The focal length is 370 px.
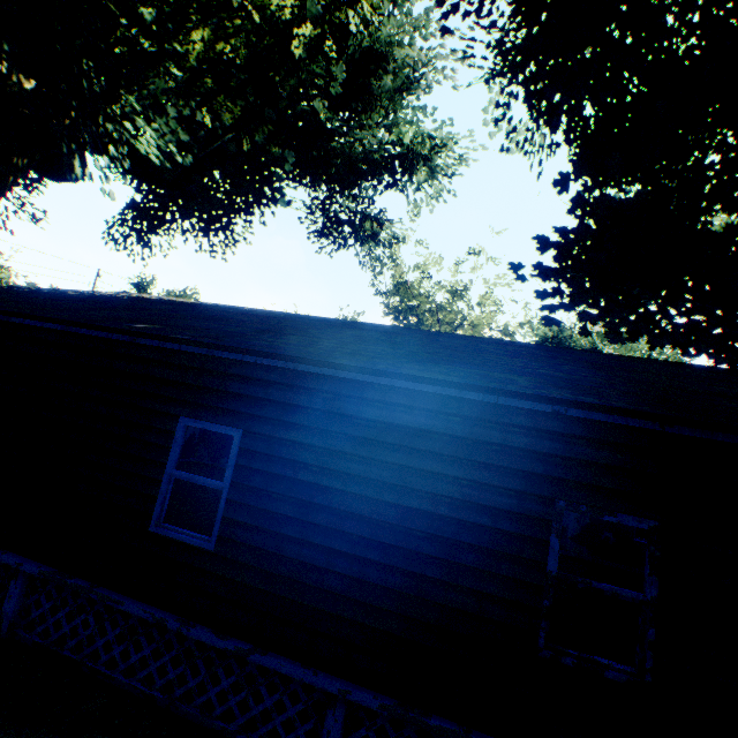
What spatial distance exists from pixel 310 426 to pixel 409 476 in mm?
1440

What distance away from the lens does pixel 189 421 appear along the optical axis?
5273 millimetres

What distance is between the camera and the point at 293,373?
5.08 meters

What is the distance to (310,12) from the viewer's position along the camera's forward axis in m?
16.9

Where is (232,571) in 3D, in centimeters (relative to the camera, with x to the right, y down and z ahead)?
(-175, 260, 474)

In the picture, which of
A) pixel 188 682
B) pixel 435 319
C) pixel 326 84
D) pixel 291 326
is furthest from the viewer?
pixel 435 319

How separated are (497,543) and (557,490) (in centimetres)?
89

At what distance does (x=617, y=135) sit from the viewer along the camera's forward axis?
8.84m

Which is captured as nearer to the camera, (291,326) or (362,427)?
(362,427)

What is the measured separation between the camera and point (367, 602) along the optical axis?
14.2ft

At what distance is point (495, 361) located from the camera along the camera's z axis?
5.01m

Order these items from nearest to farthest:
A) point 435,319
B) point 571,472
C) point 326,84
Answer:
1. point 571,472
2. point 326,84
3. point 435,319

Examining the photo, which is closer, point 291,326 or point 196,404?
point 196,404

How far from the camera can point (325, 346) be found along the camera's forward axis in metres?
4.61

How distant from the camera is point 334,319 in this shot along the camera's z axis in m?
10.4

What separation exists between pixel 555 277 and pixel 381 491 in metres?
6.44

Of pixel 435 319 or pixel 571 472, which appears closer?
pixel 571 472

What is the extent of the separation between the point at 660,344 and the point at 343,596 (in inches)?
264

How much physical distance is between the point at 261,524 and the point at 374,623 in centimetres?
180

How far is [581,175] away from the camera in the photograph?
768 cm

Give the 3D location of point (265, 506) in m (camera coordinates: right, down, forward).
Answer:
(-1.34, 1.79, 4.80)

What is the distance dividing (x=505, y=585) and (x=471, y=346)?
3.99m

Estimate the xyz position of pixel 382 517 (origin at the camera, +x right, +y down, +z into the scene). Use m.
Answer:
(0.16, 1.79, 4.46)
